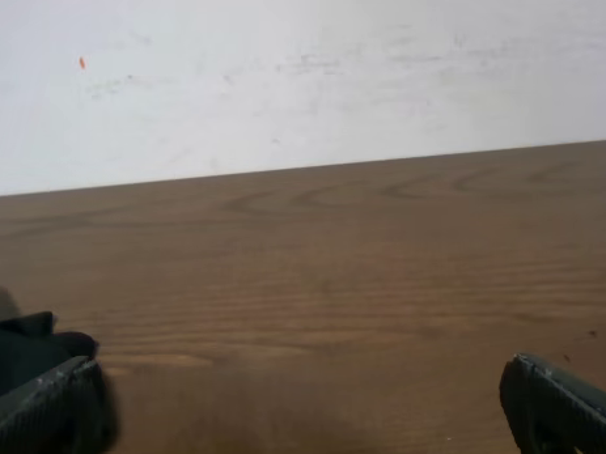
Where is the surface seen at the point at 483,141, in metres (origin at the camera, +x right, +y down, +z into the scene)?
(0.268, -0.126, 0.628)

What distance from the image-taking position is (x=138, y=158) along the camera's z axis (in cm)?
59.2

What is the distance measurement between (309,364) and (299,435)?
0.184 feet

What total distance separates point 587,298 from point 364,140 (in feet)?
1.15

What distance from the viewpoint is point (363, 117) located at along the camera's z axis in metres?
0.59

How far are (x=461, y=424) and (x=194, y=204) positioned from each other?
394 mm

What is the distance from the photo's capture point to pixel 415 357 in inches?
12.21

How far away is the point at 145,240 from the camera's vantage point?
0.47m

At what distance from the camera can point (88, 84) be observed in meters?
0.54

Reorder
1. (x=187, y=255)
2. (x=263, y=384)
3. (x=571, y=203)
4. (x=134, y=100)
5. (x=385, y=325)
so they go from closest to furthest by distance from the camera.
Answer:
(x=263, y=384) → (x=385, y=325) → (x=187, y=255) → (x=571, y=203) → (x=134, y=100)

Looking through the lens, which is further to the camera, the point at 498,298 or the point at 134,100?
the point at 134,100

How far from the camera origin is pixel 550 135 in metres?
0.63

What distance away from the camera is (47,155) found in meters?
0.58

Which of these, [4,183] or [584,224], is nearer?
[584,224]

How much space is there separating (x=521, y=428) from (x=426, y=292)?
293mm

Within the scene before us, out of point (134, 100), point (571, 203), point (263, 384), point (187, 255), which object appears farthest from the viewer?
point (134, 100)

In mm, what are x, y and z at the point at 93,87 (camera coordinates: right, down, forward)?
(-269, -180, 542)

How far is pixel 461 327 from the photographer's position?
1.095 ft

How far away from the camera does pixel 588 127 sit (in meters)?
0.63

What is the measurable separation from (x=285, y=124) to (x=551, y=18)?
1.238 feet

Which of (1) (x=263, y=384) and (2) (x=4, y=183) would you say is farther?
(2) (x=4, y=183)

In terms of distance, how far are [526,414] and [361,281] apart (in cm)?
30.5

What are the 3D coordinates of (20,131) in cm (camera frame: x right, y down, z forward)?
(-37.6, -12.7, 56.1)
